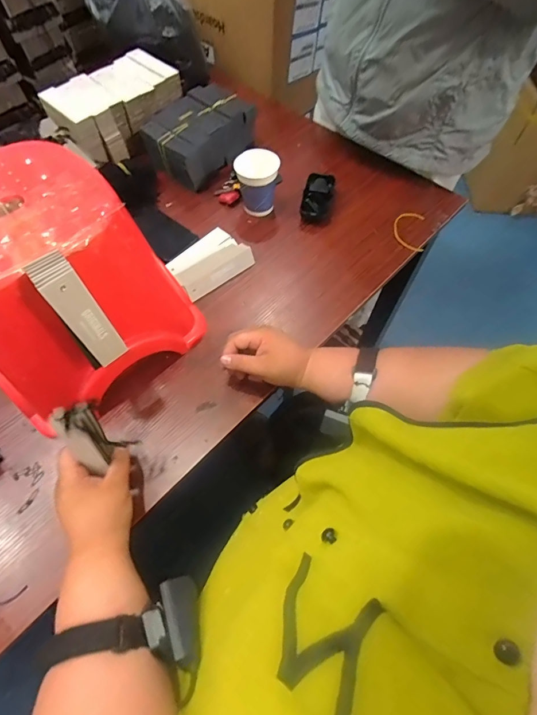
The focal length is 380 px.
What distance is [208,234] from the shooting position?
2.156 feet

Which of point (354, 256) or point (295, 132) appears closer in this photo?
point (354, 256)

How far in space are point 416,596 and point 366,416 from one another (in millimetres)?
119

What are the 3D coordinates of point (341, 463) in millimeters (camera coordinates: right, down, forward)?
(59, 85, 304)

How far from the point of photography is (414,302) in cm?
161.2

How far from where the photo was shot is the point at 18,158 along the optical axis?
1.406 feet

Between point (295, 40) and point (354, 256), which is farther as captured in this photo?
point (295, 40)

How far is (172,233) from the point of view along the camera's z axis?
2.149 ft

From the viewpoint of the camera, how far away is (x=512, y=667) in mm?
172

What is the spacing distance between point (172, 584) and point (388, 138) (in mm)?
770

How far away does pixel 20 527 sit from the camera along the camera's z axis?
43.9cm

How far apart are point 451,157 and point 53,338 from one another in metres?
0.73

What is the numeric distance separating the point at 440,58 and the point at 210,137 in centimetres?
37.8

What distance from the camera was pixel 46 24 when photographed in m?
0.72

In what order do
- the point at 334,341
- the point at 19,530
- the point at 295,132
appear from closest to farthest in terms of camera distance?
the point at 19,530, the point at 295,132, the point at 334,341

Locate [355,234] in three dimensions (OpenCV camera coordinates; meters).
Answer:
(0.154, -0.219, 0.663)

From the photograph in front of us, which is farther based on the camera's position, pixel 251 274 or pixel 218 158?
pixel 218 158

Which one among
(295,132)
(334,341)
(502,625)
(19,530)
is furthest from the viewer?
(334,341)

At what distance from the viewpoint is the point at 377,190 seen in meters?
0.72

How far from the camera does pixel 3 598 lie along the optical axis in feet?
1.33

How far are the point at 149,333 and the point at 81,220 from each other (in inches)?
6.21

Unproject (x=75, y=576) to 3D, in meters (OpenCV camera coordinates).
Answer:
(-0.177, 0.201, 0.351)

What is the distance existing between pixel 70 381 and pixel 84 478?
11.7 cm
